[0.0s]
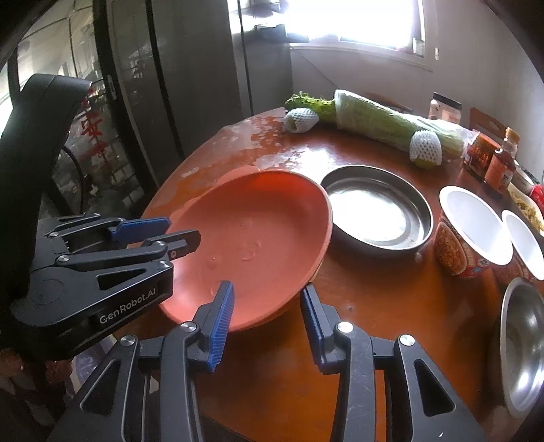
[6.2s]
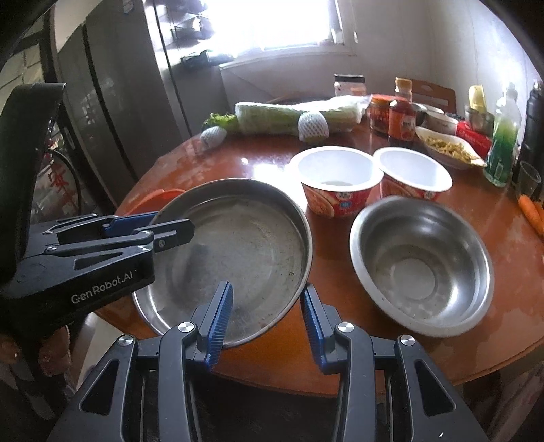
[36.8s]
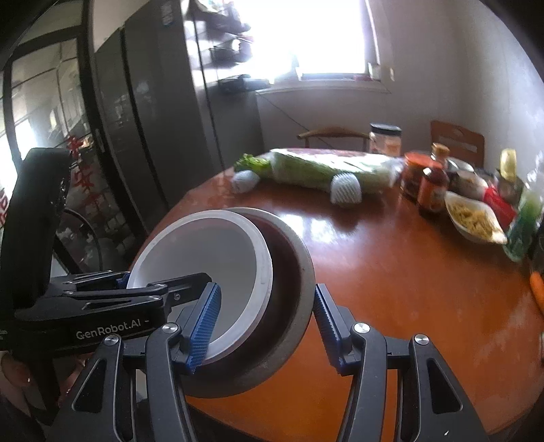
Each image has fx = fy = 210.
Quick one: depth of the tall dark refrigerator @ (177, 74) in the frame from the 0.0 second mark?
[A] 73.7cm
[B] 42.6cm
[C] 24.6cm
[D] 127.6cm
A
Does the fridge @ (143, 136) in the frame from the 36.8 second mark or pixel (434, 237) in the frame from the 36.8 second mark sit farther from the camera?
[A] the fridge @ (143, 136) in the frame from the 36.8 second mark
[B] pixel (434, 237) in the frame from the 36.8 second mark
A
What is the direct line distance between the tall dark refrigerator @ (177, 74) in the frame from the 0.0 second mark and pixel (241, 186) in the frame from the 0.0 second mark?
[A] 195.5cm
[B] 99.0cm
B
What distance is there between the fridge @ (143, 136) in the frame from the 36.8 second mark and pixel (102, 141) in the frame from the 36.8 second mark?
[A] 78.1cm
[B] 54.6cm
B
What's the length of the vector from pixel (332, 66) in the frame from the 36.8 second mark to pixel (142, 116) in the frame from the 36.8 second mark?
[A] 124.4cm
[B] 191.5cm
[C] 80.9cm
A
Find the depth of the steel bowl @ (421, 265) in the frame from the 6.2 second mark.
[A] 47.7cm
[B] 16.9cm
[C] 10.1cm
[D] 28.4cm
B
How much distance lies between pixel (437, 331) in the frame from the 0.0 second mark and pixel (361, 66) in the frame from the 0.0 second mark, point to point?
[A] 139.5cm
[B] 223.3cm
A
